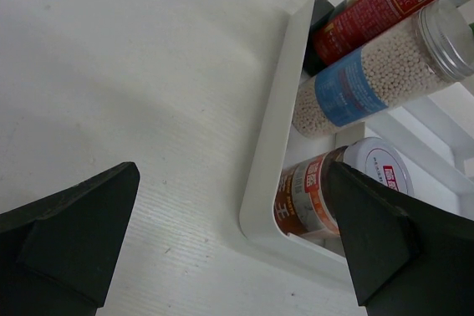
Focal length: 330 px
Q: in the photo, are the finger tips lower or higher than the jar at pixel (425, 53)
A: Lower.
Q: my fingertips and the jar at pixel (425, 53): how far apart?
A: Roughly 6.3 inches.
